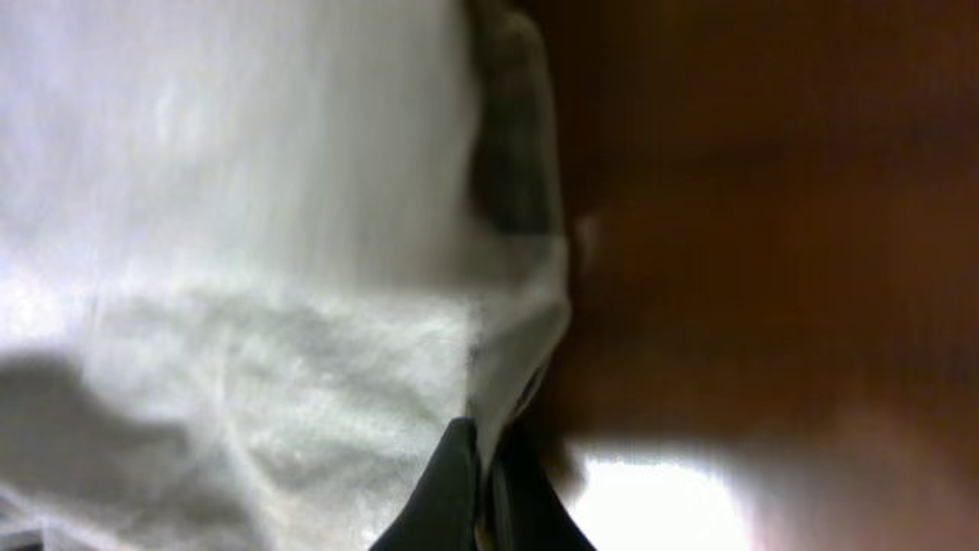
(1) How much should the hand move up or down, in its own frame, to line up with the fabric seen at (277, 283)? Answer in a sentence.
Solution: The TCP, moving up or down in the tool frame to center on the fabric seen at (277, 283), needs to go 0.7 inches up.
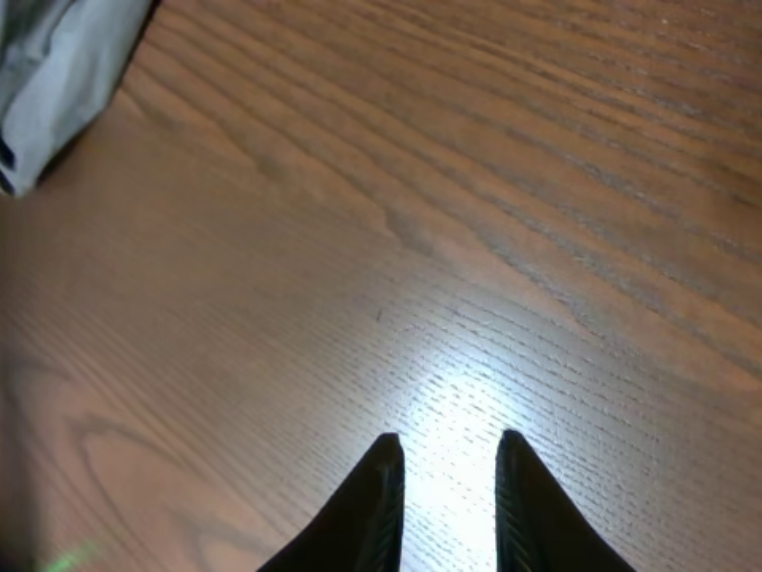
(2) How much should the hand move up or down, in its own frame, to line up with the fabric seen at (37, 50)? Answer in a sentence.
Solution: The TCP, moving up or down in the tool frame to center on the fabric, needs to go 2.8 inches up.
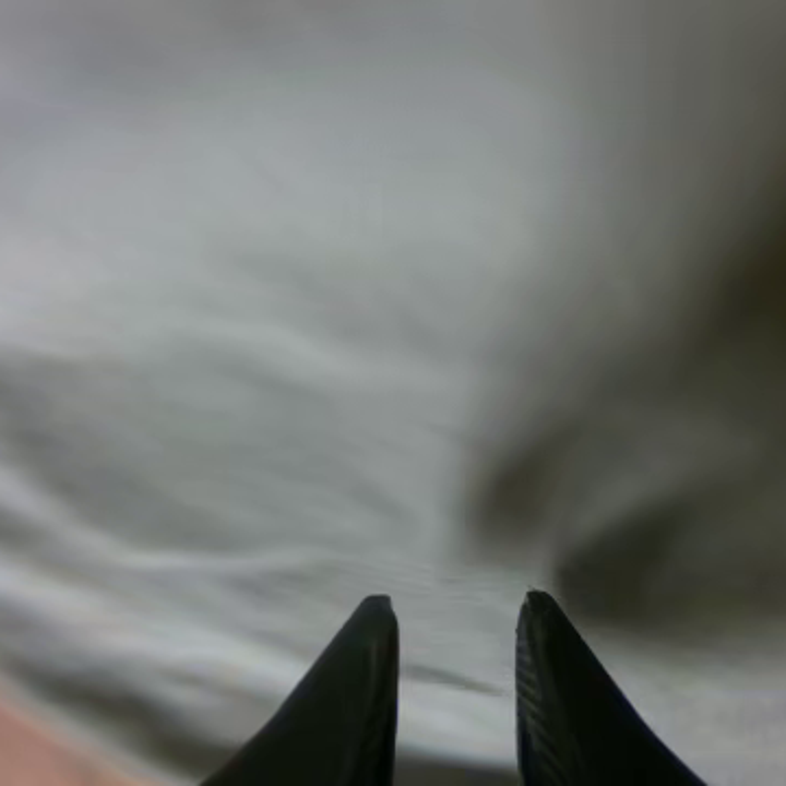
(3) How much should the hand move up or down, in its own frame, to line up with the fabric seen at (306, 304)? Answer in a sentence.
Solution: The TCP, moving up or down in the tool frame to center on the fabric seen at (306, 304), needs to go 1.3 inches up.
